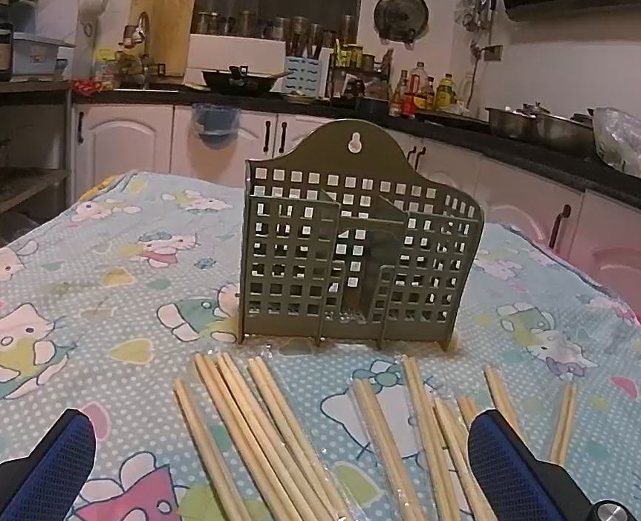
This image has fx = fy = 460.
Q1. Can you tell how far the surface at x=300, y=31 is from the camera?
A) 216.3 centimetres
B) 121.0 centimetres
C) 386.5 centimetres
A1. A

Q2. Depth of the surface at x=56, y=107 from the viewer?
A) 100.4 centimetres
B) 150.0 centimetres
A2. B

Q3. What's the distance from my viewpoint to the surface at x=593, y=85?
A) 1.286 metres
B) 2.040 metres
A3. A

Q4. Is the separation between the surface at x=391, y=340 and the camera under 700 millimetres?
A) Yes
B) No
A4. A

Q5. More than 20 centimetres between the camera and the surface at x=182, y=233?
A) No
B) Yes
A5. B

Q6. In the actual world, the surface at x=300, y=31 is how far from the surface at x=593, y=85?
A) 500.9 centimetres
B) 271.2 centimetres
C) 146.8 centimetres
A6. C

